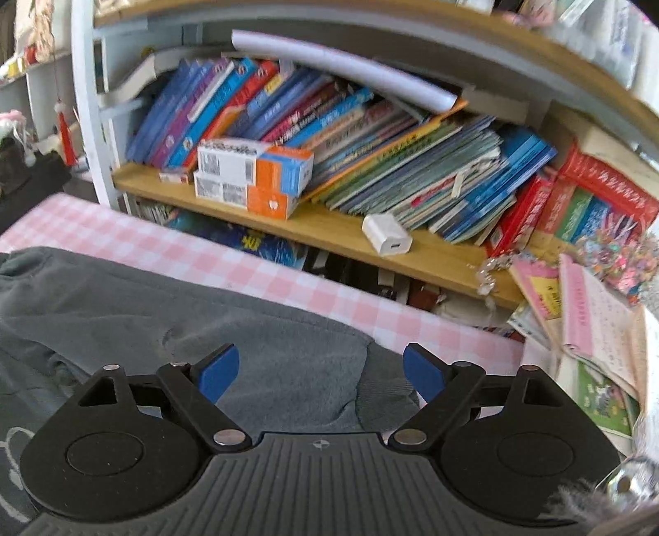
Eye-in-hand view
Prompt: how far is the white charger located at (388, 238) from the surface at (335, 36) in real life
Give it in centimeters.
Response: Approximately 35.0 cm

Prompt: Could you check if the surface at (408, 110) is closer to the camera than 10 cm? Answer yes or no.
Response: No

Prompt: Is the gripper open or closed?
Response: The gripper is open.

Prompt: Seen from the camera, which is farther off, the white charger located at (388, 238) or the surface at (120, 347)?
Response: The white charger located at (388, 238)

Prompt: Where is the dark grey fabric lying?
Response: It is lying on the pink and white checked cloth.

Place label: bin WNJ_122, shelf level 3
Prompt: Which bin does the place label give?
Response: WNJ_122

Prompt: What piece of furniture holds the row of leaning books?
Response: A wooden shelf

